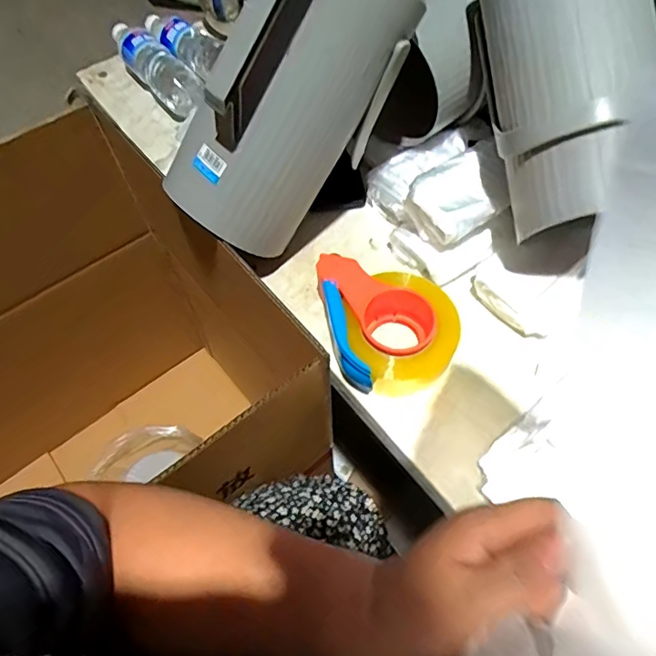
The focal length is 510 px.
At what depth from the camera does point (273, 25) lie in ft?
1.461

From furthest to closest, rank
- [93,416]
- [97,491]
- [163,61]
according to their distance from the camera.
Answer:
[93,416], [163,61], [97,491]

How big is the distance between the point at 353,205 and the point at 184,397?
0.803 meters

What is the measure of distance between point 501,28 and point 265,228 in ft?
1.039

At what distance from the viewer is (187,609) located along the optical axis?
11.06 inches

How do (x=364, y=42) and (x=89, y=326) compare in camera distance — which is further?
(x=89, y=326)

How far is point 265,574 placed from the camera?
28.3 centimetres

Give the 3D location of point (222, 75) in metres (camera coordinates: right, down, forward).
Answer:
(-0.089, -0.213, 0.432)

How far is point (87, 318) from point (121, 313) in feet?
0.221

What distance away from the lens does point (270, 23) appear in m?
0.438

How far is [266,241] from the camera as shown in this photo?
0.578 metres

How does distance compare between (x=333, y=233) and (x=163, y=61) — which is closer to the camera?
(x=333, y=233)

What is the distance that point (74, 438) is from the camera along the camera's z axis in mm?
1192

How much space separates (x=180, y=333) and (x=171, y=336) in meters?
0.022

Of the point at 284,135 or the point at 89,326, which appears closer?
the point at 284,135

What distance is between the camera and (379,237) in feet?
2.175

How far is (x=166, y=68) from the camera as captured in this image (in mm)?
770

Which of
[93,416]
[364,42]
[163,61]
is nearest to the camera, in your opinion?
[364,42]

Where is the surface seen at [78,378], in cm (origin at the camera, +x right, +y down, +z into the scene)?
(-54.0, 11.0, 111.3)

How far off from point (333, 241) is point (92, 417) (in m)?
0.838

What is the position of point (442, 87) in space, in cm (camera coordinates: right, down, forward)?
(13.0, -27.3, 58.4)

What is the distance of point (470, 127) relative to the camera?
674 mm

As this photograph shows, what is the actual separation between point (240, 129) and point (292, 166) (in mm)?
61
